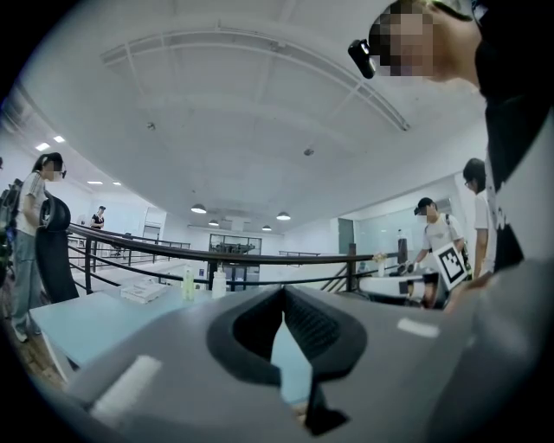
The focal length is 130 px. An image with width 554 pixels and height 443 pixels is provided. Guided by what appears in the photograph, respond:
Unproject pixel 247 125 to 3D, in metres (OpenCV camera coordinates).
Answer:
(-0.720, -2.094, 2.419)

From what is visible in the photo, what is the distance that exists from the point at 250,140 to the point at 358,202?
3.265 meters

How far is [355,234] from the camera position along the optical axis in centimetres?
484.3

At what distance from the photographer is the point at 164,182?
3.494m

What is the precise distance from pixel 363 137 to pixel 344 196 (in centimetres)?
178.7

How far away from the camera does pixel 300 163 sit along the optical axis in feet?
11.893

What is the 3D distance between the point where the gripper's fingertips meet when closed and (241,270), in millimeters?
8487

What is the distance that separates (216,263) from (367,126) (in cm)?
356.2

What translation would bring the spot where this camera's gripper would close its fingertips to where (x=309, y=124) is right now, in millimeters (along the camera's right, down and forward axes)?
(607, -2107, 2245)

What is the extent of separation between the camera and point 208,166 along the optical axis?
3717 mm

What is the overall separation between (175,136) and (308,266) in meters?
4.665

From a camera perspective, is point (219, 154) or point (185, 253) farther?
point (219, 154)

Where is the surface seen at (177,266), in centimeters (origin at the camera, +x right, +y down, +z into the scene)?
(-490.7, 216.0, 514.8)

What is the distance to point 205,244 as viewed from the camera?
611.1 cm

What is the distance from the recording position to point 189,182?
4.480 meters

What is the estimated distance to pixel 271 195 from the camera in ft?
18.139

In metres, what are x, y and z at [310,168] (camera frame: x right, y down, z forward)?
(0.927, -1.637, 3.818)

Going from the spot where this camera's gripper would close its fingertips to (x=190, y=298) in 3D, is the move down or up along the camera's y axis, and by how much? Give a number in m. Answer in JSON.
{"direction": "down", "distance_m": 0.379}

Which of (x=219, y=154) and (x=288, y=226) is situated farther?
(x=288, y=226)

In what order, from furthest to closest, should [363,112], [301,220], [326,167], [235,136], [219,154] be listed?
[301,220], [326,167], [219,154], [235,136], [363,112]

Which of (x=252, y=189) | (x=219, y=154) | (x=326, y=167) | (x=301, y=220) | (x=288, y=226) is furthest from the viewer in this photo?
(x=288, y=226)

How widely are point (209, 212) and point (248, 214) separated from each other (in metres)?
2.120

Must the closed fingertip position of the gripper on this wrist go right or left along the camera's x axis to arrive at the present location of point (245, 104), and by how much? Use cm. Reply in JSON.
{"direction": "left", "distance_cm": 66.6}

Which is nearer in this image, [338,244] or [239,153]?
[239,153]

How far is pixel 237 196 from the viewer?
559.4cm

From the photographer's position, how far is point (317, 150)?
3.117 meters

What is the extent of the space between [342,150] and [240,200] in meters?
4.620
